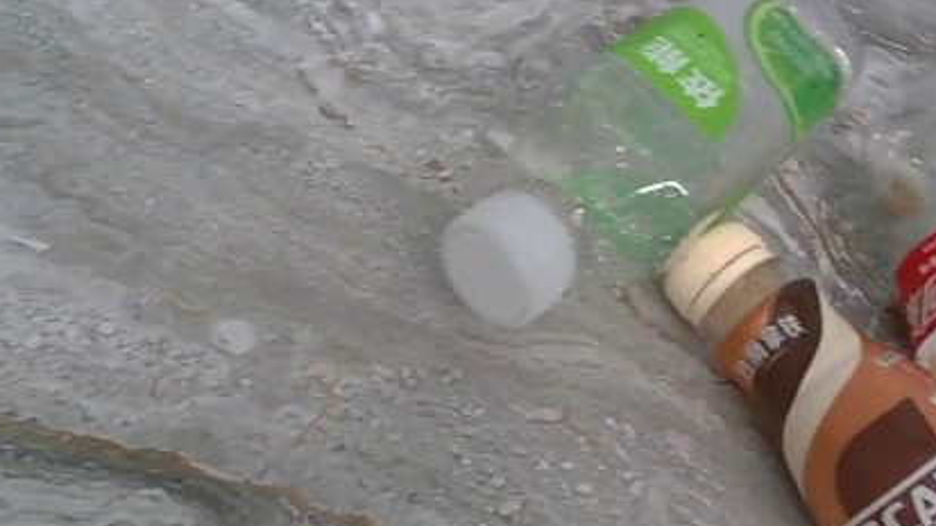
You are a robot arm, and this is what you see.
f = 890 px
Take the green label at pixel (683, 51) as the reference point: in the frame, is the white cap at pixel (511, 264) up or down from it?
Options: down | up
down
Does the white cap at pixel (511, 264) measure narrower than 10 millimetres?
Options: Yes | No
No
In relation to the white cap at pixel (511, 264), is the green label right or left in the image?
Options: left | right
right
